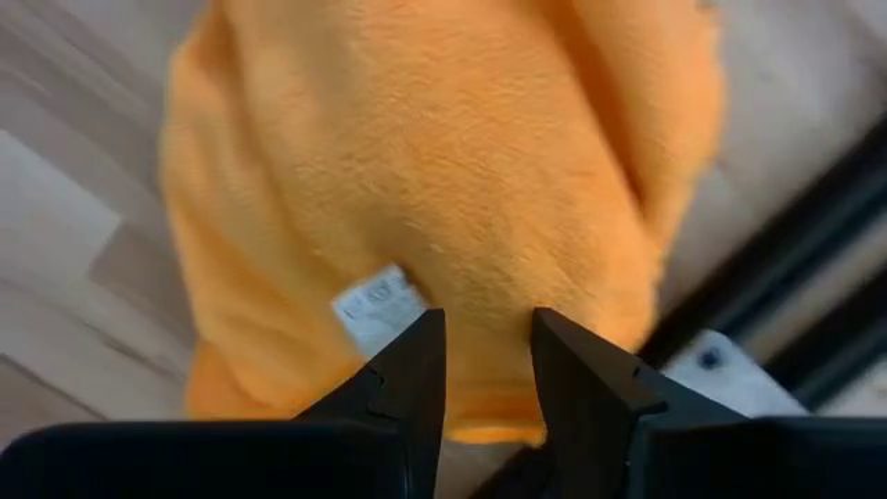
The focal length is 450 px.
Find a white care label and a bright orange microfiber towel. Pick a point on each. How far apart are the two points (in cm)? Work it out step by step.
White care label: pixel (380, 305), depth ≈ 11.6 cm
Bright orange microfiber towel: pixel (460, 139), depth ≈ 10.5 cm
Gap across the image ≈ 4.5 cm
Depth gap = 11.6 - 10.5 = 1.1 cm
Total distance = √(gap across the image² + depth gap²) = √(4.5² + 1.1²) = 4.6 cm
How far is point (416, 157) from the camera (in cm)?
10.5
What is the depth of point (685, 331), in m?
0.191
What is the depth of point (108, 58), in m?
0.166
